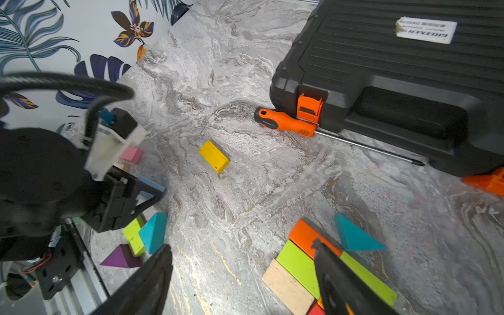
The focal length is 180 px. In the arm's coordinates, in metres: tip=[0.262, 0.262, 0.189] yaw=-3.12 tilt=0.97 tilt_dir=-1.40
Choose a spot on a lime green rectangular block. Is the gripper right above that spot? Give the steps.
Lime green rectangular block: at (294, 260)
Spot straight below the gripper: (272, 254)
Error right in the image ≈ 0.030 m
Error up in the image ≈ -0.007 m
Image right, in the arm's axes = (cos(yaw), sin(yaw)) = (cos(-3.12), sin(-3.12)) = (-1.000, -0.022)
Image up, in the arm's axes = (-sin(yaw), cos(yaw)) = (0.022, -1.000)
Move = error right × image right + error up × image up = 0.030 × (-1.000, -0.022) + (-0.007) × (0.022, -1.000) = (-0.030, 0.006) m
Goal = tip + move = (0.262, 0.262) + (-0.030, 0.006) = (0.232, 0.268) m
Length of the move = √((-0.030)² + 0.006²) = 0.031 m
Lined up (within 0.02 m)? 0.031 ≥ 0.02, so no
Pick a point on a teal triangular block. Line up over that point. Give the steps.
Teal triangular block: at (356, 240)
Spot straight below the gripper: (272, 254)
Error right in the image ≈ 0.102 m
Error up in the image ≈ 0.015 m
Image right, in the arm's axes = (cos(yaw), sin(yaw)) = (cos(-3.12), sin(-3.12)) = (-1.000, -0.022)
Image up, in the arm's axes = (-sin(yaw), cos(yaw)) = (0.022, -1.000)
Move = error right × image right + error up × image up = 0.102 × (-1.000, -0.022) + 0.015 × (0.022, -1.000) = (-0.102, -0.017) m
Goal = tip + move = (0.262, 0.262) + (-0.102, -0.017) = (0.160, 0.245) m
Length of the move = √((-0.102)² + (-0.017)²) = 0.103 m
Lined up to begin with (within 0.02 m)? 0.103 ≥ 0.02, so no
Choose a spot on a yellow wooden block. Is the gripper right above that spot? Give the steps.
Yellow wooden block: at (214, 156)
Spot straight below the gripper: (272, 254)
Error right in the image ≈ -0.094 m
Error up in the image ≈ 0.147 m
Image right, in the arm's axes = (cos(yaw), sin(yaw)) = (cos(-3.12), sin(-3.12)) = (-1.000, -0.022)
Image up, in the arm's axes = (-sin(yaw), cos(yaw)) = (0.022, -1.000)
Move = error right × image right + error up × image up = -0.094 × (-1.000, -0.022) + 0.147 × (0.022, -1.000) = (0.097, -0.145) m
Goal = tip + move = (0.262, 0.262) + (0.097, -0.145) = (0.359, 0.117) m
Length of the move = √(0.097² + (-0.145)²) = 0.174 m
Lined up (within 0.02 m)? 0.174 ≥ 0.02, so no
